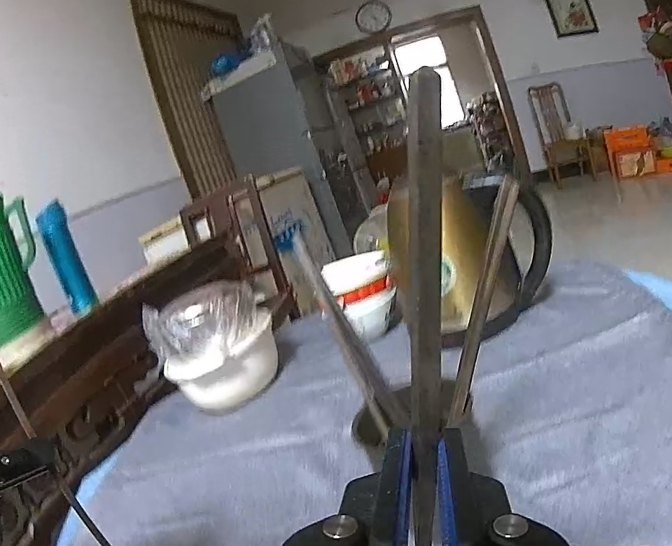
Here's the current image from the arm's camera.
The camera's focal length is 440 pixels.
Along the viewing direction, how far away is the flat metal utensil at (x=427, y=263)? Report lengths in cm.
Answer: 9.0 centimeters from the camera.
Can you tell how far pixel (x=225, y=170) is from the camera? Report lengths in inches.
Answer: Roughly 120.4 inches.
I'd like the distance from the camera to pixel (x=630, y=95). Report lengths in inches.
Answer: Roughly 141.6 inches.
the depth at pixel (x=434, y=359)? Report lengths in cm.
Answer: I'd estimate 9.8 centimeters.
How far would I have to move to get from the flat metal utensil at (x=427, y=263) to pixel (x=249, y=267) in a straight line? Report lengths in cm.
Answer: ~172.4 centimeters
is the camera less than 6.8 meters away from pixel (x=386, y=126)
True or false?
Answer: True.
